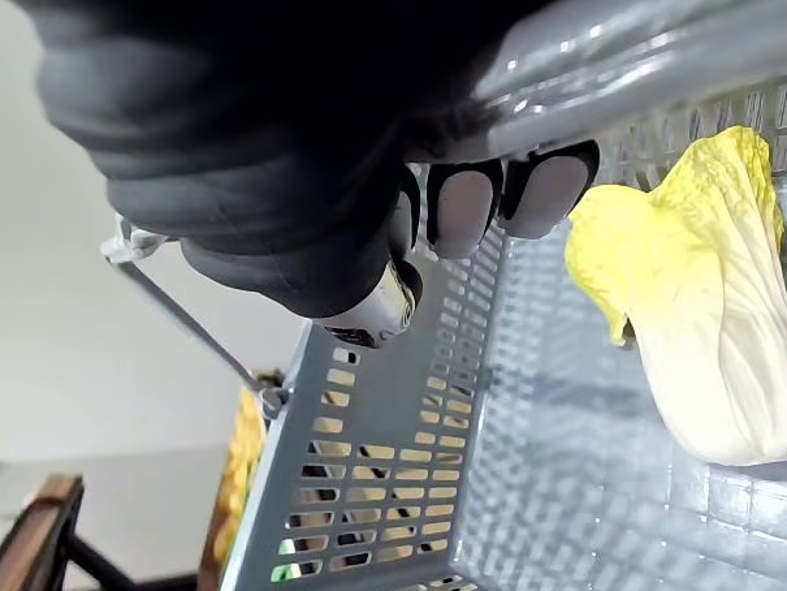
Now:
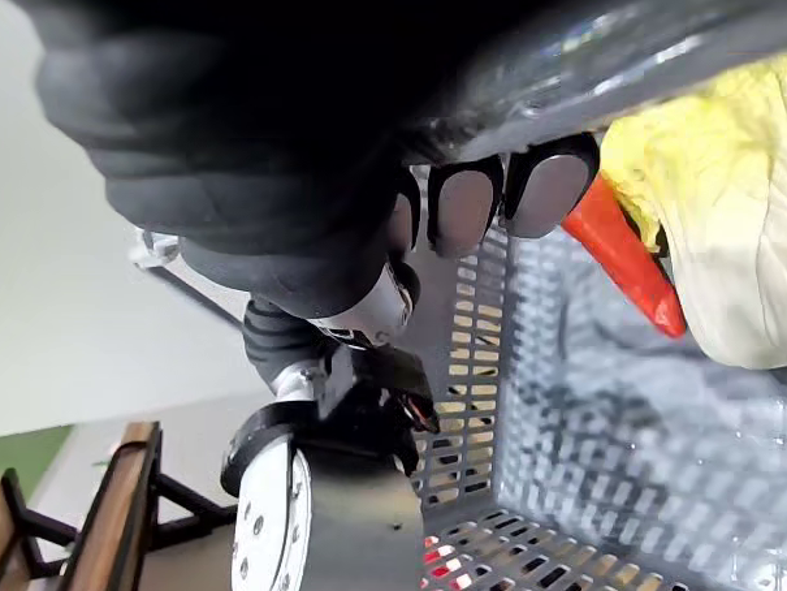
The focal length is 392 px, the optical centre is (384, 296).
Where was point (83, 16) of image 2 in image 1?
on the gripper
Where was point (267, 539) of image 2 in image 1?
out of view
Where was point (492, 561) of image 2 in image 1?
out of view
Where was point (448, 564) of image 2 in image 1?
out of view
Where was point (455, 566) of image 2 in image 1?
out of view
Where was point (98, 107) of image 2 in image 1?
on the gripper
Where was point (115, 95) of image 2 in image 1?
on the gripper
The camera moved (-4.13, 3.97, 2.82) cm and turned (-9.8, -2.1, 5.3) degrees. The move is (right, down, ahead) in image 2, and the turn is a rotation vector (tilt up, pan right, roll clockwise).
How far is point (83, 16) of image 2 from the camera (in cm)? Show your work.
Same point in image 1: it moves with the camera, so can't triangulate
Depth ~ 3.7 cm
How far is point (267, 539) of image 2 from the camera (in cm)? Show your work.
Same point in image 1: out of view, so can't triangulate
Depth ~ 14.9 cm
